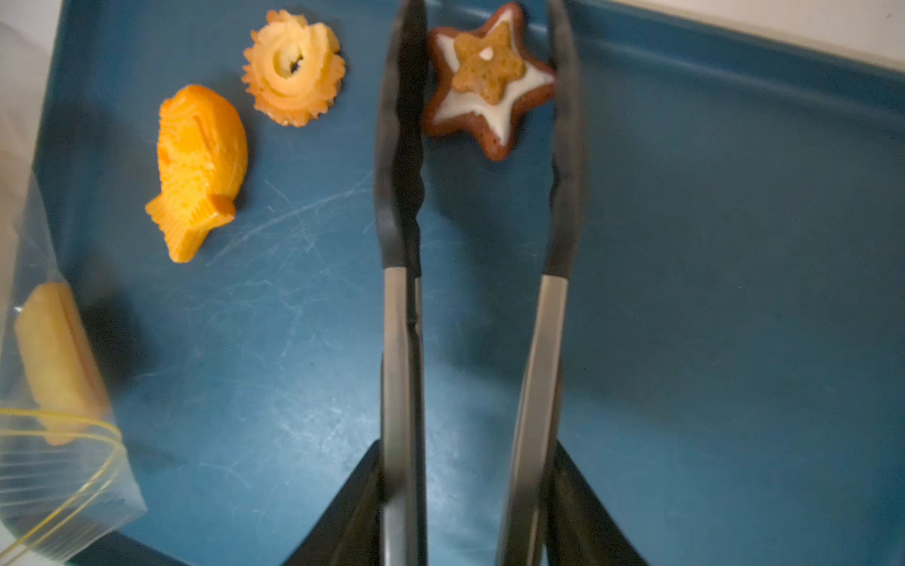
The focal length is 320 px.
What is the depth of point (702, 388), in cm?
12.2
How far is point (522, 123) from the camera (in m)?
0.123
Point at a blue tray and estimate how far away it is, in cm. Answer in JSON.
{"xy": [733, 425], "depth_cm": 12.1}
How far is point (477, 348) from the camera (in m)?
0.128
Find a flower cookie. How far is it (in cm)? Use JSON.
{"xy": [495, 81], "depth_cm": 11.2}
